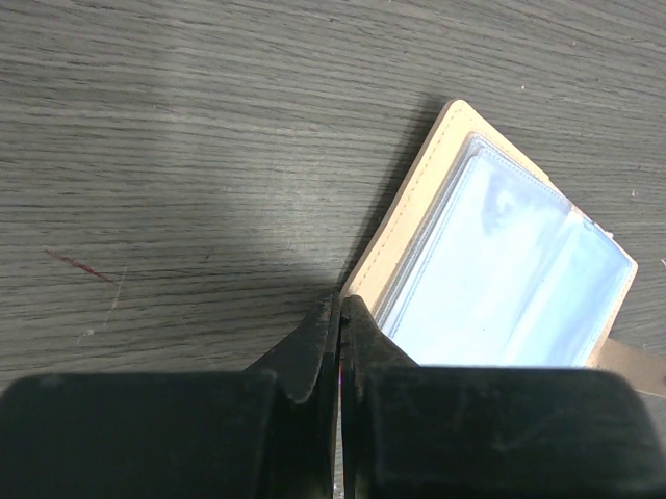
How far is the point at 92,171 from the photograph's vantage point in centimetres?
11.1

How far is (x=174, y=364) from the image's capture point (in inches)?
5.19

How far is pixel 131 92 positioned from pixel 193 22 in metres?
0.024

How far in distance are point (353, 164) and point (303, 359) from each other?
0.074 metres

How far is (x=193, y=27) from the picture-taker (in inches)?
4.50

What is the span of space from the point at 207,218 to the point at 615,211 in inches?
7.74

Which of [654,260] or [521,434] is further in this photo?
[654,260]

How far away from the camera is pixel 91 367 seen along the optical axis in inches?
4.78

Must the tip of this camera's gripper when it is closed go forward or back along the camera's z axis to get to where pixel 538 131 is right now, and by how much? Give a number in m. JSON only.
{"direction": "forward", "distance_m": 0.030}

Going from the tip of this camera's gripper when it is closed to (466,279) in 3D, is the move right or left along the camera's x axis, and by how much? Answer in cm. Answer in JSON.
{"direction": "right", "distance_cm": 4.9}

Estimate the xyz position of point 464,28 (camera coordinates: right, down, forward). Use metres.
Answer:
(0.045, -0.076, 0.152)

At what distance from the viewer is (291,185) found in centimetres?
13.6

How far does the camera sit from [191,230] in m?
0.125

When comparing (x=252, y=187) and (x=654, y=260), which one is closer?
(x=252, y=187)

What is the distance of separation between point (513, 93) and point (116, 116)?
13.7 centimetres

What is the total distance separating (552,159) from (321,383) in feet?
0.514

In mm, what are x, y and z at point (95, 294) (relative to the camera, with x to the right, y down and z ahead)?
(-62, 12, 118)

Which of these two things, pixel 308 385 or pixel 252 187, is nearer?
pixel 308 385

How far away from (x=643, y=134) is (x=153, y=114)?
0.726 ft

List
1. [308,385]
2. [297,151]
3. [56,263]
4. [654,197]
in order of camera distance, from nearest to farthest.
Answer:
1. [308,385]
2. [56,263]
3. [297,151]
4. [654,197]

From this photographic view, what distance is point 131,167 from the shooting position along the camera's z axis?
0.378 ft

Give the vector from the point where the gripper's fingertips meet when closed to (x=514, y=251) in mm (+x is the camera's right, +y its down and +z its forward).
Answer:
(71, -18, 28)

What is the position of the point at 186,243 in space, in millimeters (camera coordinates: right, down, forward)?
(-41, -2, 126)

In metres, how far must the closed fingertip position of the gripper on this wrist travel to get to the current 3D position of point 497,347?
0.082

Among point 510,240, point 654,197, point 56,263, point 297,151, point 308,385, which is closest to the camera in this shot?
point 308,385

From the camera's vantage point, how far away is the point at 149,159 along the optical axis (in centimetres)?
11.7

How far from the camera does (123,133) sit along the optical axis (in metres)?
0.112
